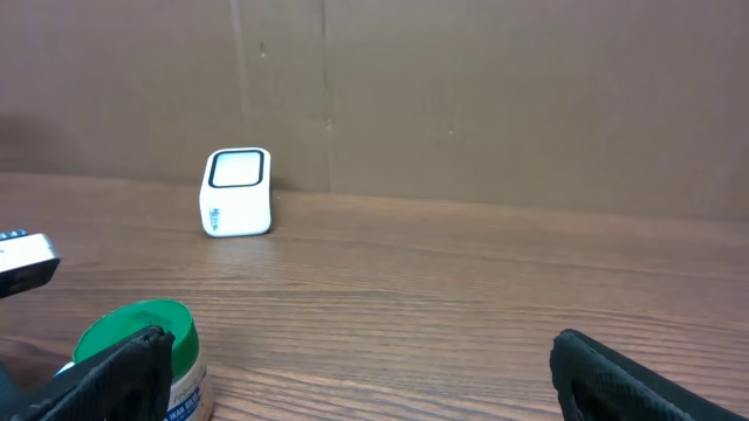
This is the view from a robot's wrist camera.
* **required lateral move for the jar:** left
* **the scanner separation from fingertips:** 0.448 m
* **end effector approach distance the jar:** 0.129 m
